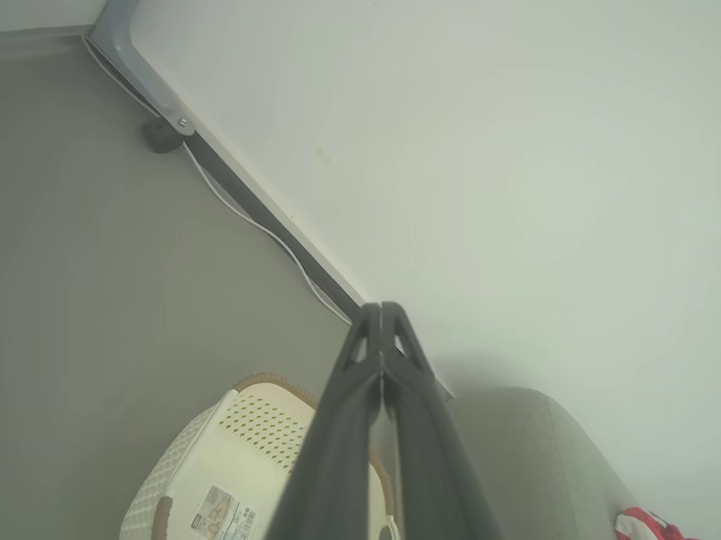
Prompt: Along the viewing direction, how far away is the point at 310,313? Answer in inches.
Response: approximately 31 in

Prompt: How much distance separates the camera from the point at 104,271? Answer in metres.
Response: approximately 0.51 m

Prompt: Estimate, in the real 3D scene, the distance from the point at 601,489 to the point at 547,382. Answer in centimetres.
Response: approximately 30 cm

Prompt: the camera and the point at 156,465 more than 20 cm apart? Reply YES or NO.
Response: YES

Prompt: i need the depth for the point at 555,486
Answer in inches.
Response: approximately 20 in

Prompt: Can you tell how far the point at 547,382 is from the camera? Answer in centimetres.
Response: approximately 83 cm

